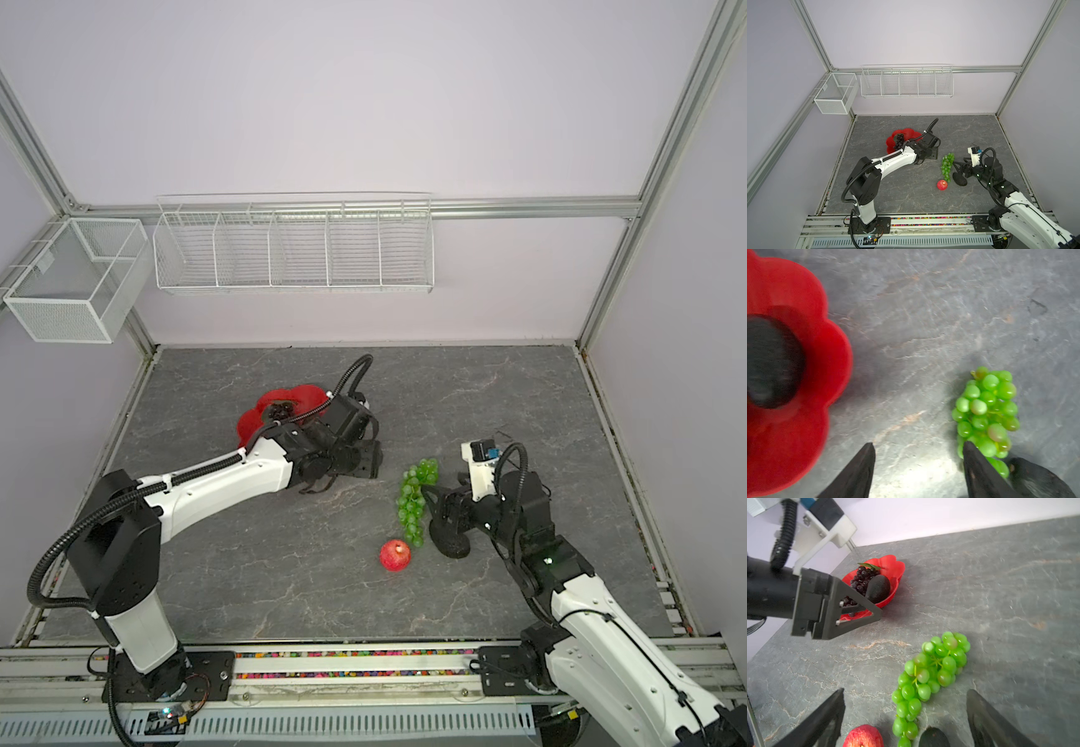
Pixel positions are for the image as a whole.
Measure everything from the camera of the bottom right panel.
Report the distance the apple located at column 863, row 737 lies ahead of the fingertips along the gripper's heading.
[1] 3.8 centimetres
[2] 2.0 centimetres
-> [1] 3.8 centimetres
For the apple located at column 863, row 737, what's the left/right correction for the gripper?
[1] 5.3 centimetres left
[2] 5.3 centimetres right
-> [1] 5.3 centimetres left
